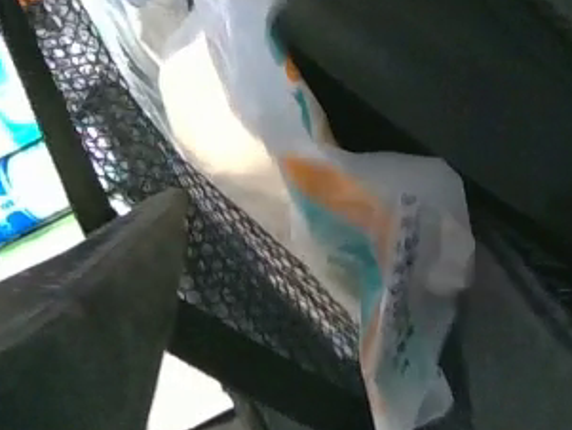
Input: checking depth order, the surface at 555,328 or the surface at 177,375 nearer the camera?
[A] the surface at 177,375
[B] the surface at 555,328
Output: [B]
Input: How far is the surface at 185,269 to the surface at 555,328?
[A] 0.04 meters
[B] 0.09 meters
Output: [B]
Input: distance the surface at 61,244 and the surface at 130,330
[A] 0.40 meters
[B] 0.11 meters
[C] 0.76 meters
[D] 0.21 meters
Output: [D]
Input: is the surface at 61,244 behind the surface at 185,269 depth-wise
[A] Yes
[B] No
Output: [A]
